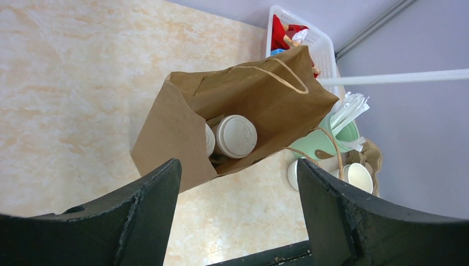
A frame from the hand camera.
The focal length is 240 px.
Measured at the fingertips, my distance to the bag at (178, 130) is 17 cm.
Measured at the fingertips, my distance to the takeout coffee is 23 cm.
